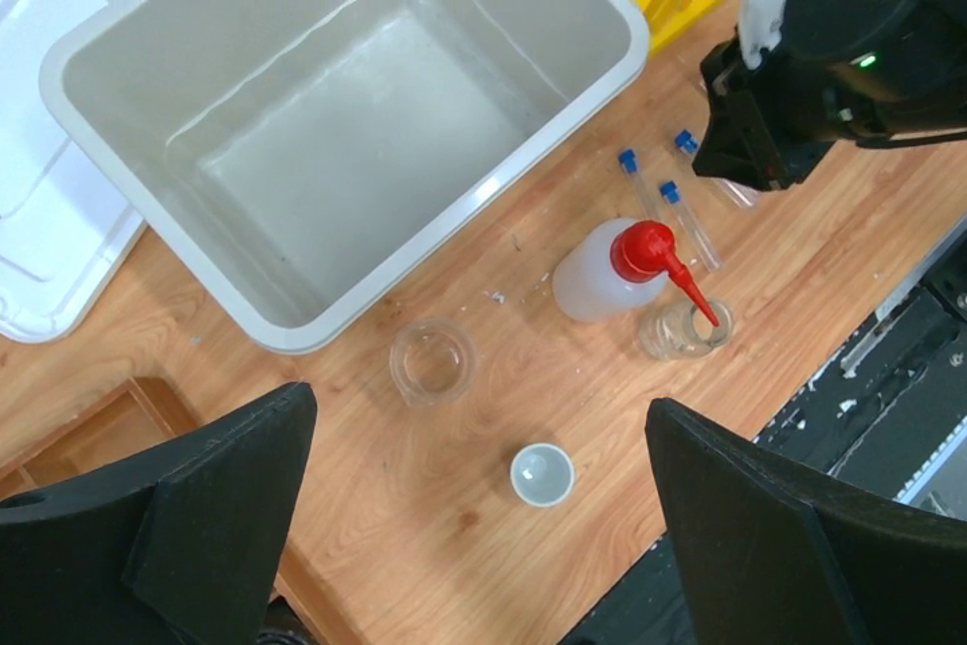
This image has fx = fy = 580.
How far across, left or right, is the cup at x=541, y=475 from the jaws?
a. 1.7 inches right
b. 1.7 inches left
a.
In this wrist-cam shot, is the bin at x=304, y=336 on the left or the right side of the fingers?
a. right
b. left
b.
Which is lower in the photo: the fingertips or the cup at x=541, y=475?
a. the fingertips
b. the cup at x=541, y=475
b.
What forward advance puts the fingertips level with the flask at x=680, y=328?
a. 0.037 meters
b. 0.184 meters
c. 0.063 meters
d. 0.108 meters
b.
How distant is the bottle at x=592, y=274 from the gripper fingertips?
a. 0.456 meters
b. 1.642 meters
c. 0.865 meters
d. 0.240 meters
d.
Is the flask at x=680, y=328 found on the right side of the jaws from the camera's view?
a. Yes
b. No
a.
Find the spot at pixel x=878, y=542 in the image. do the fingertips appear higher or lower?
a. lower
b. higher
b.
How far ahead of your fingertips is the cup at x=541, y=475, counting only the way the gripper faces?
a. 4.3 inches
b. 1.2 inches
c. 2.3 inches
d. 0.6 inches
a.
